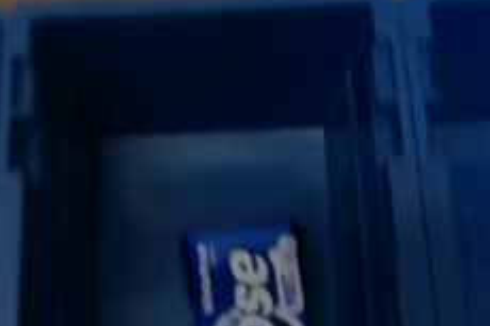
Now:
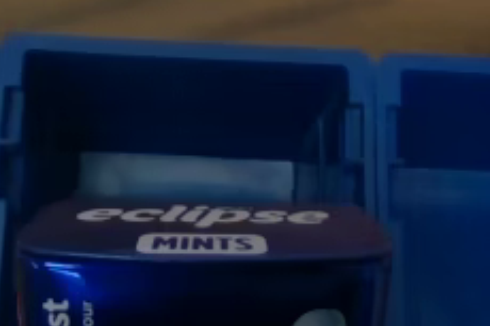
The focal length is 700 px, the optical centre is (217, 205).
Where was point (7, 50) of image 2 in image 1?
[12, 18]
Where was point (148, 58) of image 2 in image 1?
[159, 17]
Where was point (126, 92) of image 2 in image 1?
[141, 61]
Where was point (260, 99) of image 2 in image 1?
[282, 54]
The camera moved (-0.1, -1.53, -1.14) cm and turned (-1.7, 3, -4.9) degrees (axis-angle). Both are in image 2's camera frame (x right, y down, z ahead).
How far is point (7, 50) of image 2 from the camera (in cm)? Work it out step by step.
In image 1: (12, 18)
Lens distortion: small
With the camera's turn undone = (12, 18) rotated by (1.7, -3, 4.9) degrees = (-12, -27)
Disparity in y = -27 − 50 = -77 px
Pixels from centre = -27 − 205 = -232 px
Depth = (focal length × move down − pixels from centre × move ahead) / disparity = (700 × (-1.53) − (-232) × (-1.14)) / (-77) = (-1071 − 264.48) / (-77) = -1335.48 / (-77) = 17.3 cm
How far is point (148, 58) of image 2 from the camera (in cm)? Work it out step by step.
In image 1: (159, 17)
Lens distortion: small
With the camera's turn undone = (159, 17) rotated by (1.7, -3, 4.9) degrees = (139, -12)
Disparity in y = -12 − 58 = -70 px
Pixels from centre = -12 − 205 = -217 px
Depth = (focal length × move down − pixels from centre × move ahead) / disparity = (700 × (-1.53) − (-217) × (-1.14)) / (-70) = (-1071 − 247.38) / (-70) = -1318.38 / (-70) = 18.8 cm
